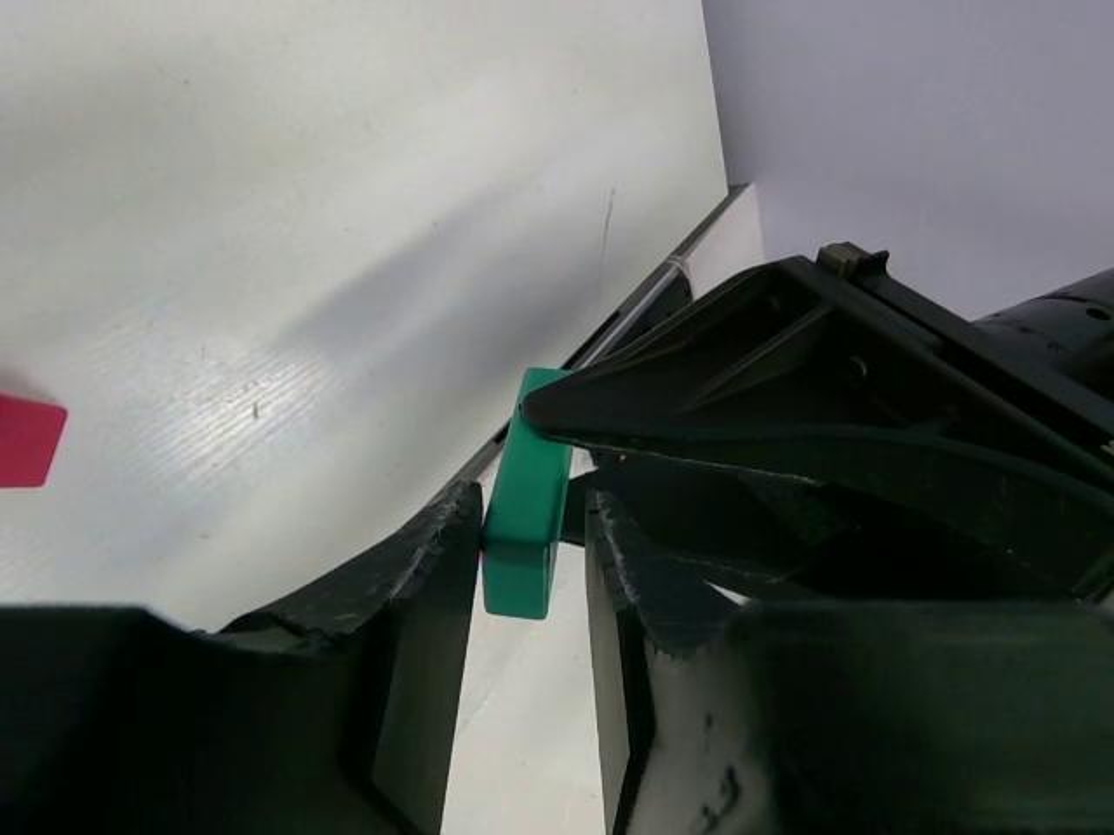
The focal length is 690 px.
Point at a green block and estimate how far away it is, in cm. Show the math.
Pixel: (531, 482)
Edge pixels: (495, 487), (564, 498)
Span in pixels = √((564 - 495)² + (498 - 487)²) = 70 px
Real span ≈ 1.6 cm
Depth = focal length · real span / span in pixels = 690 · 1.6 / 70 = 15.8 cm
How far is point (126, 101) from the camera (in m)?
0.250
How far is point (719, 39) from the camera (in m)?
0.659
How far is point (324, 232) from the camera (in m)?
0.326
